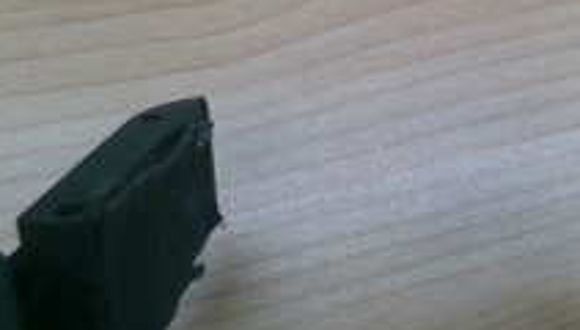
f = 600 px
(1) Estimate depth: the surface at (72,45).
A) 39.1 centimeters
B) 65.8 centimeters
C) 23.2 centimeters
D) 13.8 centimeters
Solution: D
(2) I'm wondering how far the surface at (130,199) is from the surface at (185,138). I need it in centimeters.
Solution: 1.6 centimeters.
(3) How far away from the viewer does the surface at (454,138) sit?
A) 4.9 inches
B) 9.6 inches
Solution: A
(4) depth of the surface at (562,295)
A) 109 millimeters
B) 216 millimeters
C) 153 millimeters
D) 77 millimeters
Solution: A
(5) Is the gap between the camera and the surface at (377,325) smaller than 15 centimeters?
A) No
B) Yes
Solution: B
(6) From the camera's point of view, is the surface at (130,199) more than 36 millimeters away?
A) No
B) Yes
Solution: B
